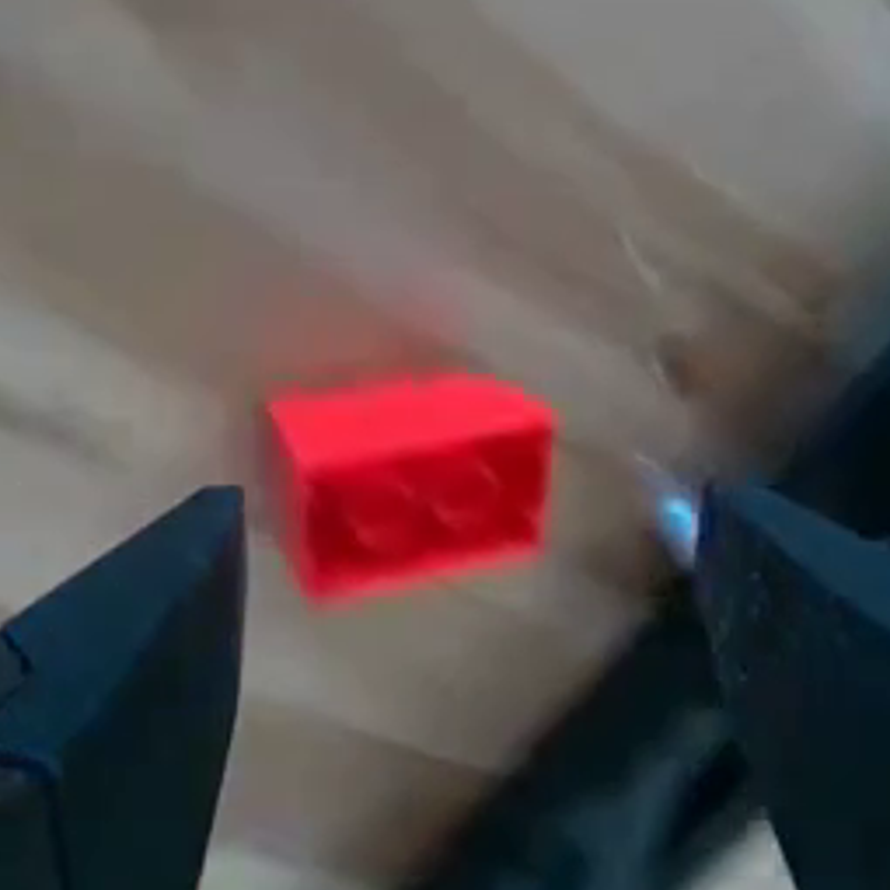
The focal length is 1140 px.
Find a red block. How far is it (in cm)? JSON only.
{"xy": [413, 455], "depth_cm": 20.1}
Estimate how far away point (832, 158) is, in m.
0.241
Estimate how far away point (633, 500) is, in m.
0.268
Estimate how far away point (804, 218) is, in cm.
24.6
